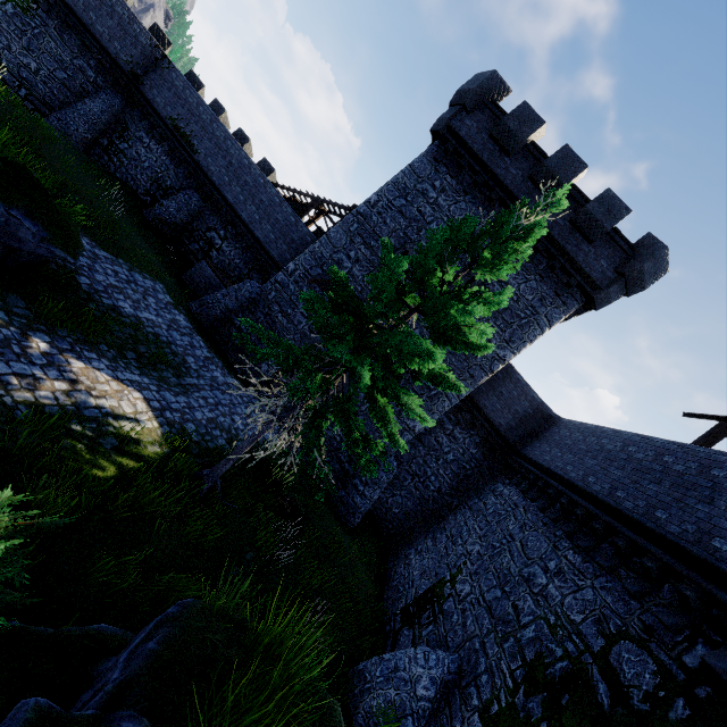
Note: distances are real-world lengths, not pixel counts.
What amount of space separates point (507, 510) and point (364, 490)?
5746 mm

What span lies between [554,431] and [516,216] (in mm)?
11730

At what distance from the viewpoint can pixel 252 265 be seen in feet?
68.5

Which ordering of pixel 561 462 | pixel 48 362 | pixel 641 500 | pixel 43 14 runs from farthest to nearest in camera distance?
pixel 43 14
pixel 561 462
pixel 641 500
pixel 48 362

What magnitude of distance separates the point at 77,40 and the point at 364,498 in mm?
29795

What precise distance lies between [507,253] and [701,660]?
7.54 meters

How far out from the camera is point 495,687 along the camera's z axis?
7.66 m

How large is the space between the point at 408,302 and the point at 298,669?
267 inches

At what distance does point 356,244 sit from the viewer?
16734mm

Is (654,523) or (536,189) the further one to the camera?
(536,189)

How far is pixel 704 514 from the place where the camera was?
23.6ft

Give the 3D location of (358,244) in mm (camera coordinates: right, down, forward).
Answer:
(-235, -5460, 16719)

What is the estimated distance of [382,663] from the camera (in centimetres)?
898

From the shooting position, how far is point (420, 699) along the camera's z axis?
27.1 feet

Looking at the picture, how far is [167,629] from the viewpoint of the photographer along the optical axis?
4.07 meters

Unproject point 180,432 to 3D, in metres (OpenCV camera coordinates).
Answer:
(-4.85, 1.82, 9.60)

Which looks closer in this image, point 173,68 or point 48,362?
point 48,362

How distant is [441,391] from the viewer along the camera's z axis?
15891 mm

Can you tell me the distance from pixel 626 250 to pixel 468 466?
38.5 ft

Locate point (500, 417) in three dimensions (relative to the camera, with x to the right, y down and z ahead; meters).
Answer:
(6.73, 2.65, 17.86)

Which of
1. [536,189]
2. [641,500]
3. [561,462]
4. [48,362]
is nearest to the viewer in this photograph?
[48,362]

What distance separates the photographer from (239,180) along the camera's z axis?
826 inches

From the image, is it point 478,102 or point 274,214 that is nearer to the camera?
point 478,102
